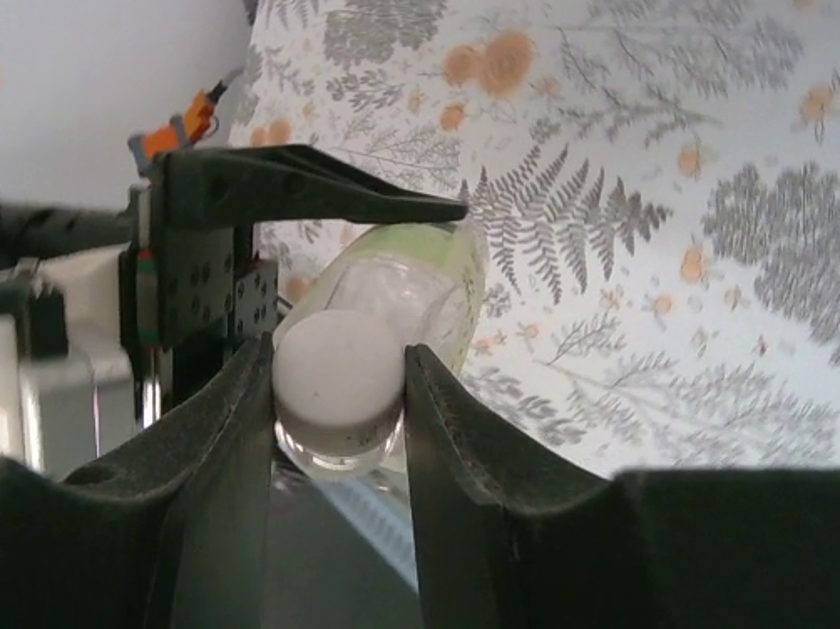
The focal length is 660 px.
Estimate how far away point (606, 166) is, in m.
0.400
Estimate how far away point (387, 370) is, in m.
0.121
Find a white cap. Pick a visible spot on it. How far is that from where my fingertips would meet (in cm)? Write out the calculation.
Where the fingertips would meet: pixel (341, 353), depth ≈ 14.9 cm
White cap: pixel (340, 358), depth ≈ 12.8 cm
Forward = object depth - fingertip depth = 12.8 - 14.9 = -2.1 cm
Right of the fingertips ≈ 0.0 cm
Down from the fingertips ≈ -0.2 cm
Total distance = sqrt(forward^2 + right^2 + down^2) = sqrt((-2.1)^2 + 0.0^2 + (-0.2)^2) = 2.1 cm
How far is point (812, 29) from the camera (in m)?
0.320
